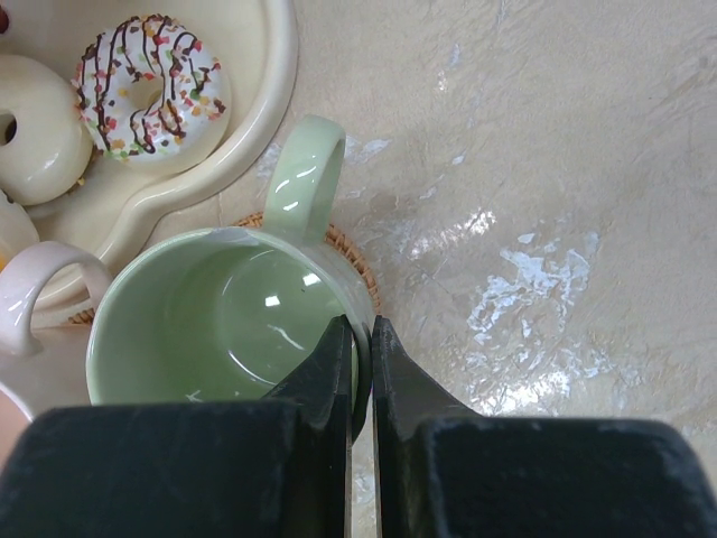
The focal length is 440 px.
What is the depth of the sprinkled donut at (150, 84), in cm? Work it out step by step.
True span ≈ 6.5 cm
Edges: (89, 131), (218, 61)
Span in the image = √((218 − 89)² + (131 − 61)²) = 147 px
Distance = focal length × true span / span in the image = 440 × 6.5 / 147 = 19.5 cm
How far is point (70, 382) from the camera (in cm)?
15.8
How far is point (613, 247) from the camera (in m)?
0.222
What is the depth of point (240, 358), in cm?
17.2
